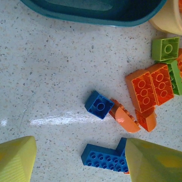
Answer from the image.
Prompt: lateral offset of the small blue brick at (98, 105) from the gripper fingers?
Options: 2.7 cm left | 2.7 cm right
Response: 2.7 cm right

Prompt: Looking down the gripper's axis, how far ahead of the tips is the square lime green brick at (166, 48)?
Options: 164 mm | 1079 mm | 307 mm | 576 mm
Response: 164 mm

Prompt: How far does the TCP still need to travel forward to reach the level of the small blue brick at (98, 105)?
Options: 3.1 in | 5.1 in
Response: 5.1 in

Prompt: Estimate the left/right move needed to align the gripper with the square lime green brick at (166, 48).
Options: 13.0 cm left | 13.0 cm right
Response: 13.0 cm right

